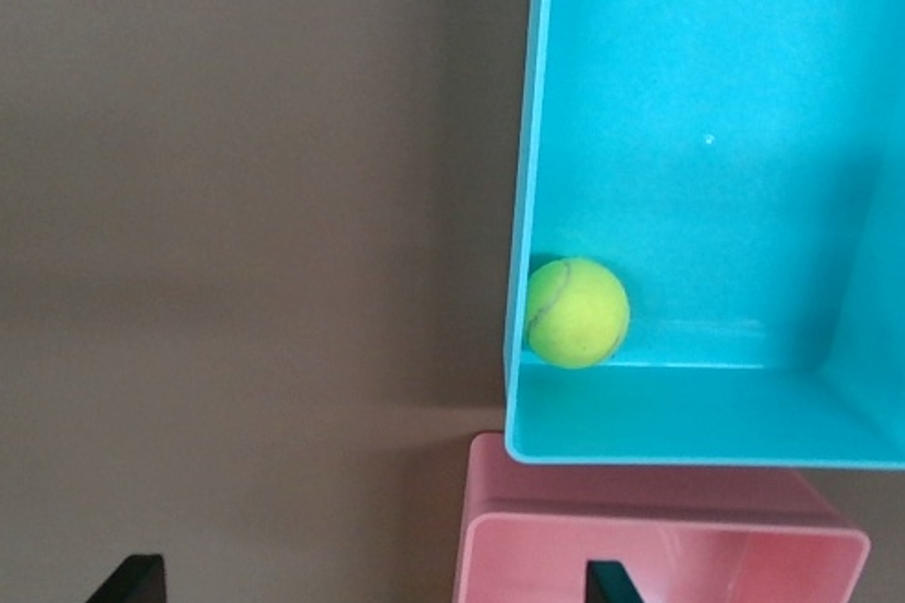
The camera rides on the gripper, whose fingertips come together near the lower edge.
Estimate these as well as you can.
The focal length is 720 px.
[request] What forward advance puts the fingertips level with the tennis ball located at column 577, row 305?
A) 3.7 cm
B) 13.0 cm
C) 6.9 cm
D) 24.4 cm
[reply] D
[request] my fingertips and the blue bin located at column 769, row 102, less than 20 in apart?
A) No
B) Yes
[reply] B
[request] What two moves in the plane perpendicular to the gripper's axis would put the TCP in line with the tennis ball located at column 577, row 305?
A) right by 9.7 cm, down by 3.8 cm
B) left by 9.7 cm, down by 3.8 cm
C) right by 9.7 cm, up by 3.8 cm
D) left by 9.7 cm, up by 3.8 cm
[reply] C
